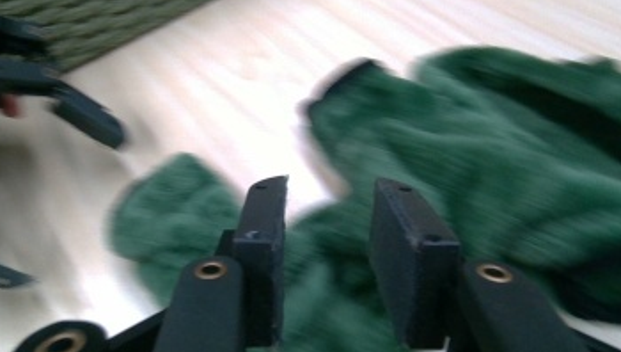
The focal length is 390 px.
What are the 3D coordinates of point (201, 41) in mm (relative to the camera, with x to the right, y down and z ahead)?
(-80, -98, 279)

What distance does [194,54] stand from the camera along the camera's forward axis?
27.3 cm

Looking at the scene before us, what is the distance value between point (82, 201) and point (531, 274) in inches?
8.74

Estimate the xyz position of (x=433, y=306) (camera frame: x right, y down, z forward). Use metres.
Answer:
(0.024, 0.025, 0.075)

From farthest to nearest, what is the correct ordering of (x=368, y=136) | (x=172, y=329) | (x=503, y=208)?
(x=368, y=136), (x=503, y=208), (x=172, y=329)

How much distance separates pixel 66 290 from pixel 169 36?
19.2cm

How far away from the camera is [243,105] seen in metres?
0.24

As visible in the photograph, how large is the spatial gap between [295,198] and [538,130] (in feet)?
0.43

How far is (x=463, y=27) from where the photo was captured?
0.879 feet

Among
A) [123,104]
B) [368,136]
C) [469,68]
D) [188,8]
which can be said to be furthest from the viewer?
[188,8]

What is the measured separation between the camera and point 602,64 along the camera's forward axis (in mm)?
180

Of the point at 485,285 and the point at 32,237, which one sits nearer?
the point at 485,285

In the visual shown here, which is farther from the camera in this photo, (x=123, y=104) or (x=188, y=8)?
(x=188, y=8)

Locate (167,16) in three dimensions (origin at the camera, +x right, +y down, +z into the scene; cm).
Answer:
(-10.9, -12.1, 28.9)

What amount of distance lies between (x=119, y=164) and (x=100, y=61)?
0.334ft

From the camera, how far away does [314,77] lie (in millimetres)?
251

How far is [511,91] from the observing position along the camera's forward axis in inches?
8.25

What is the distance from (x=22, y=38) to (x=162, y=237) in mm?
117

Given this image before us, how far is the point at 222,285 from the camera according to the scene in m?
0.06

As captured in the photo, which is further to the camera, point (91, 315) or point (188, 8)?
point (188, 8)

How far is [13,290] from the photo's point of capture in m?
0.18

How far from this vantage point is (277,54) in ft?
0.87

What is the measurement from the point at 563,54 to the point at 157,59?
27.0 cm
